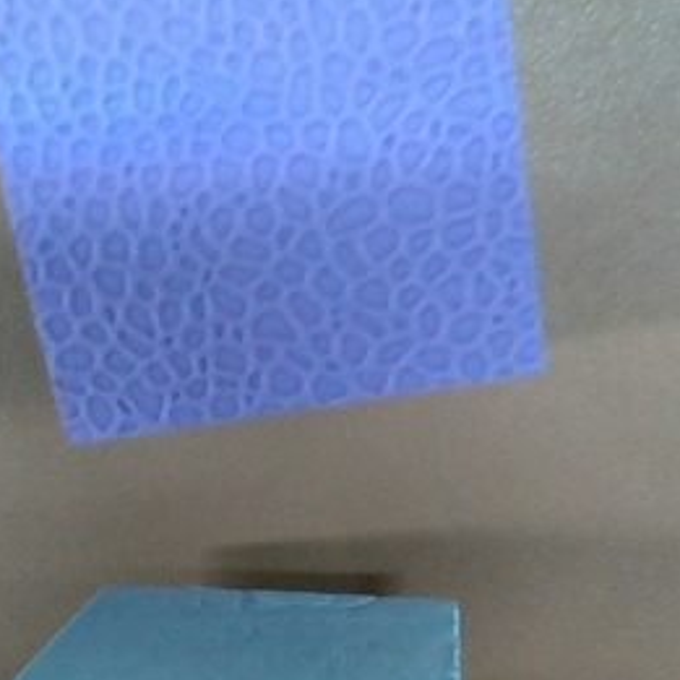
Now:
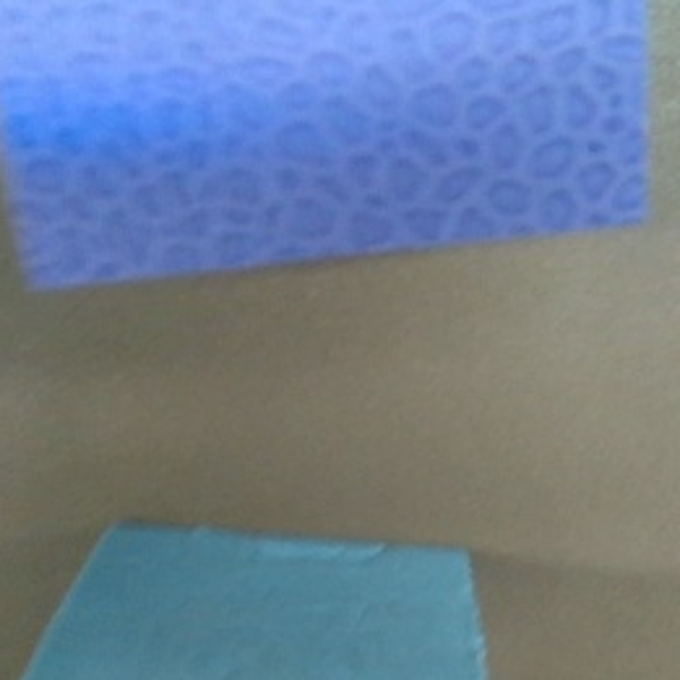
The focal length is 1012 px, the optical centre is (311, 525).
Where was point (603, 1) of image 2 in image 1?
[495, 208]
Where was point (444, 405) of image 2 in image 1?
[393, 525]
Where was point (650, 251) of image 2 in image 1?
[550, 396]
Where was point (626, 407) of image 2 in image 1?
[543, 520]
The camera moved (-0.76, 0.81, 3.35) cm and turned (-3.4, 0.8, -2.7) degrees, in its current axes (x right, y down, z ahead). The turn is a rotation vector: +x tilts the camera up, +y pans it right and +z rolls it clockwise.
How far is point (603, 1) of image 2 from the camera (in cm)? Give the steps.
Match in image 1: (495, 208)
Lens distortion: small
Corrected for the turn = (495, 208) rotated by (3.4, -0.8, 2.7) degrees = (500, 151)
Parallax in y = 151 - 1 = 150 px
Pixels from centre = 151 - 525 = -374 px
Depth = (focal length · move down - pixels from centre · move ahead) / parallax = (1012 · 0.81 - (-374) · 3.35) / 150 = (819.72 - (-1252.9)) / 150 = 2072.62 / 150 = 13.8 cm
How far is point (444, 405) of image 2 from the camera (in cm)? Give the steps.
Match in image 1: (393, 525)
Lens distortion: small
Corrected for the turn = (393, 525) rotated by (3.4, -0.8, 2.7) degrees = (380, 468)
Parallax in x = 380 - 444 = -64 px
Pixels from centre = 380 - 311 = 69 px
Depth = (focal length · move right - pixels from centre · move ahead) / parallax = (1012 · (-0.76) - 69 · 3.35) / (-64) = (-769.12 - 231.15) / (-64) = -1000.27 / (-64) = 15.6 cm
